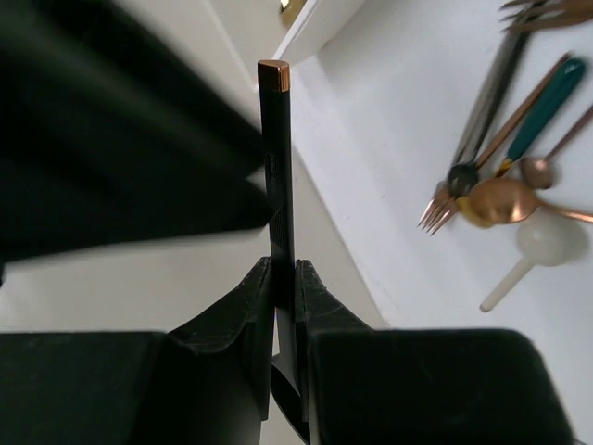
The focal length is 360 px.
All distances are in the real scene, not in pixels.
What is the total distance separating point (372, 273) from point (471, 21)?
445 mm

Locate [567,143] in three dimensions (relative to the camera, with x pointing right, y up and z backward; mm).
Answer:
(187, 59, -251)

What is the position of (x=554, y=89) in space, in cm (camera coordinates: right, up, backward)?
(16.7, 9.0, -23.4)

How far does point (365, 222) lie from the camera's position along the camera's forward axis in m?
0.574

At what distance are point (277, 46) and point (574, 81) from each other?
0.324 metres

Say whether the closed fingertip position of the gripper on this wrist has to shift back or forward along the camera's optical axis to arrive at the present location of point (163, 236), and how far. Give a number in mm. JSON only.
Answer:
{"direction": "back", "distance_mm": 57}

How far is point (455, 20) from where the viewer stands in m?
0.278

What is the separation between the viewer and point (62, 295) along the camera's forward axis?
533 millimetres

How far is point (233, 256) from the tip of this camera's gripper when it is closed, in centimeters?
48.2

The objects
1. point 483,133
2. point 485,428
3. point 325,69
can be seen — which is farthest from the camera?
point 325,69

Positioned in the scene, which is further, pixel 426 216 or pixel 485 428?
pixel 426 216

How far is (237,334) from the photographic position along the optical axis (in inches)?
2.91

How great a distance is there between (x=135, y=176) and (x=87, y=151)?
1.1 cm

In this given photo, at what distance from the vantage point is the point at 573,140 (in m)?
0.248

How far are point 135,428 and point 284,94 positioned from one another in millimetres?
82

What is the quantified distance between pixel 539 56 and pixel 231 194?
0.256 meters

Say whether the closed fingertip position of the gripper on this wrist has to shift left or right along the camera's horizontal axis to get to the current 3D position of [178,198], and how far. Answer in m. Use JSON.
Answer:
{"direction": "left", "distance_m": 0.024}

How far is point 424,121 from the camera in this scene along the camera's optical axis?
359mm

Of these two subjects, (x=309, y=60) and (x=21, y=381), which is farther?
(x=309, y=60)

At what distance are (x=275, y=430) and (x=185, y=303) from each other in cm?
27.4

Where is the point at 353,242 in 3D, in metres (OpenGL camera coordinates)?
(0.097, -0.026, -0.650)

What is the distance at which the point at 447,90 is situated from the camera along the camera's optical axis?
316 millimetres

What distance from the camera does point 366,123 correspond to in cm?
44.3

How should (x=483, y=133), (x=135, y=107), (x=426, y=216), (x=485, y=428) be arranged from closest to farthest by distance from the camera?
(x=485, y=428) < (x=135, y=107) < (x=483, y=133) < (x=426, y=216)

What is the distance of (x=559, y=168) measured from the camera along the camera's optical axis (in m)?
0.265

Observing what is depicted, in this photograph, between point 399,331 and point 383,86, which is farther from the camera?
point 383,86

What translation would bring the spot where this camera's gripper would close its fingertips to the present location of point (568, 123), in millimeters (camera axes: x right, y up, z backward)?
(189, 87, -95)
